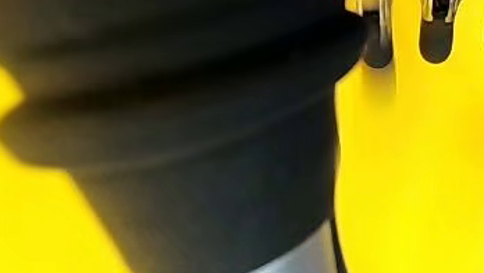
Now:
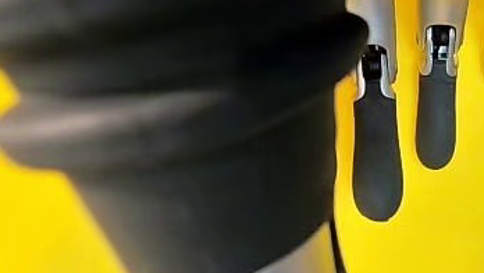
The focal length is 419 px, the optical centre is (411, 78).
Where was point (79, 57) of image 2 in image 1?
on the gripper
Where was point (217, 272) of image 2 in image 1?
on the gripper
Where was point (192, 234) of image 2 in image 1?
on the gripper
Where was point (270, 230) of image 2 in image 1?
on the gripper
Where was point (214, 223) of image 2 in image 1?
on the gripper
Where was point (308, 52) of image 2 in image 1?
on the gripper
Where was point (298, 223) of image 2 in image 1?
on the gripper
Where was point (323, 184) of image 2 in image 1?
on the gripper
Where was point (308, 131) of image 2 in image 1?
on the gripper
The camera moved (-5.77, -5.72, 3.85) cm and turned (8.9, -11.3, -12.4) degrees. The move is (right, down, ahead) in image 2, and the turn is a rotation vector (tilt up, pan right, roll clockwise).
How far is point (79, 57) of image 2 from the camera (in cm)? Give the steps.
In image 1: it moves with the camera, so can't triangulate
Depth by eye ≈ 5.0 cm
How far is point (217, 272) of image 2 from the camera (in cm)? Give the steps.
In image 1: it moves with the camera, so can't triangulate
Depth by eye ≈ 6.4 cm
